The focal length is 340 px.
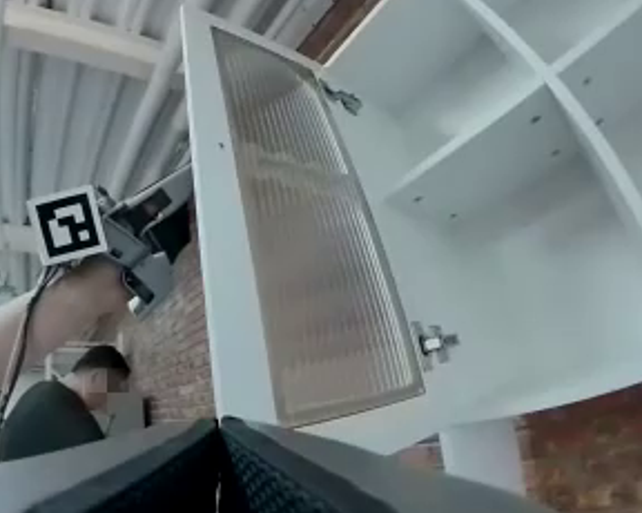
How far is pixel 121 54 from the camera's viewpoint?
3.571 ft

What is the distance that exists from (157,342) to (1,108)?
170.0cm

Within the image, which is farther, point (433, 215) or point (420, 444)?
point (420, 444)

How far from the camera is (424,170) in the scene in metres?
0.455

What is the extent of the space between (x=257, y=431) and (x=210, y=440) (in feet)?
0.051

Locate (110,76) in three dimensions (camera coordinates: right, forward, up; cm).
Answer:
(-101.7, 133.9, 92.6)

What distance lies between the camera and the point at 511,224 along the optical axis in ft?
1.923

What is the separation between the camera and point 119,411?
1.778 m

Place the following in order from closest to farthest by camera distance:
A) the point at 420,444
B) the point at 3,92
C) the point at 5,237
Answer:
the point at 420,444
the point at 3,92
the point at 5,237

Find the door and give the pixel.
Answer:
(302,228)

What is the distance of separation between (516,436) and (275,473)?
2.175ft

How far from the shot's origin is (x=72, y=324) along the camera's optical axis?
0.276 meters

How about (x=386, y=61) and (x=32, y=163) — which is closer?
(x=386, y=61)

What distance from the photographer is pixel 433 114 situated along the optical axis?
2.335 feet

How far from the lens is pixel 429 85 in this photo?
2.355 feet

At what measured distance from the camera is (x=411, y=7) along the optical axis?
1.759 ft

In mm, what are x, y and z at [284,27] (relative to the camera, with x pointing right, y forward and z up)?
(-97, 1109, 849)

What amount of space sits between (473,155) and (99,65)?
144.4 centimetres
